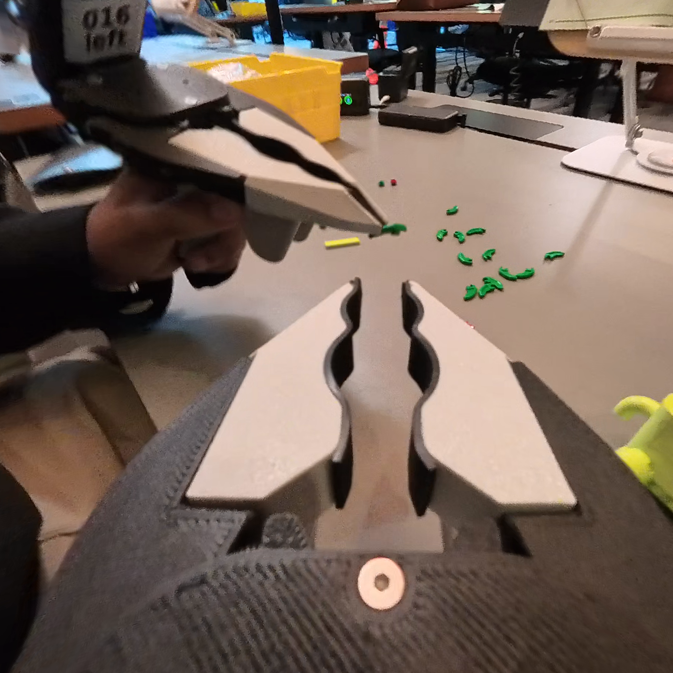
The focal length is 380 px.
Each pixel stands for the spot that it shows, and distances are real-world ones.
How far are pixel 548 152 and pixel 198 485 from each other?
1.961 ft

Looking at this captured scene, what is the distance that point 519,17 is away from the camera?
0.416 metres

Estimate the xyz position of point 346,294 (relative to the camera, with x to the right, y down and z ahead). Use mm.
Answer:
(4, -14, 121)

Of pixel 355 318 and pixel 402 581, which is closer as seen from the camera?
pixel 402 581

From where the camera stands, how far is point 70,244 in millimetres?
246

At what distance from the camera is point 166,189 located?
0.216 meters

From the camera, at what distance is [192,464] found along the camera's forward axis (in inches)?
2.91

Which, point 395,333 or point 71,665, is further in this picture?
point 395,333

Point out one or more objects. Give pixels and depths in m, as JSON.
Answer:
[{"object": "leaf", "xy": [393, 228], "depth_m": 0.193}]

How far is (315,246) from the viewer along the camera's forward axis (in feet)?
1.189

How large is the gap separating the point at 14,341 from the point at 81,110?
17.6cm

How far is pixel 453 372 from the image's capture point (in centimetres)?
8.8

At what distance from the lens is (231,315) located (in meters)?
0.300

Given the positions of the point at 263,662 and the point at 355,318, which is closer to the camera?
the point at 263,662

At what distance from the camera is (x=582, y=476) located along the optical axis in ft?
0.209

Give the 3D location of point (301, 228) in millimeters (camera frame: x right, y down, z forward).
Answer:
(-18, -64, 225)

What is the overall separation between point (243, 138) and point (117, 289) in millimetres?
142

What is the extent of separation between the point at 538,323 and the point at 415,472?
0.216 meters
